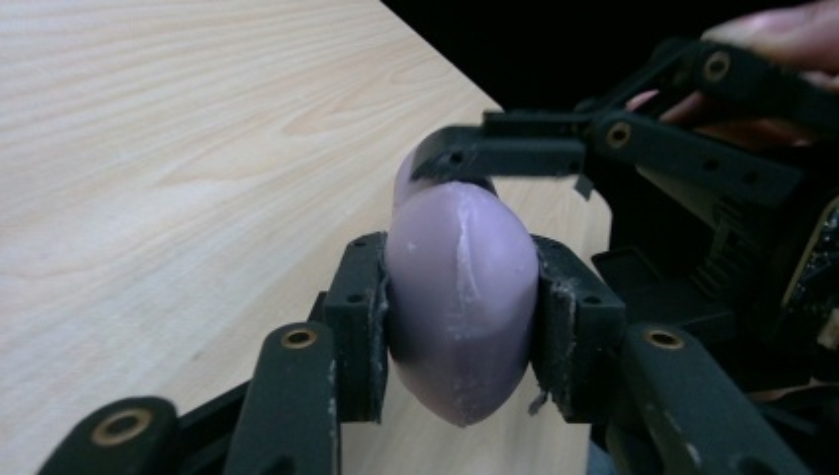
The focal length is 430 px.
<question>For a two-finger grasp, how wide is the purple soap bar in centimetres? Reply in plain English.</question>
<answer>Side to side, the width of the purple soap bar is about 2.9cm.</answer>
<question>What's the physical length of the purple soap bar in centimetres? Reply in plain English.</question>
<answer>Based on the photo, the length of the purple soap bar is estimated at 4.9cm.</answer>
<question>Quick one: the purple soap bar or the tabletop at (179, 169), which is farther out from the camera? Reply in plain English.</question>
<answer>Of the tabletop and the purple soap bar, the more remote from the camera is the tabletop.</answer>
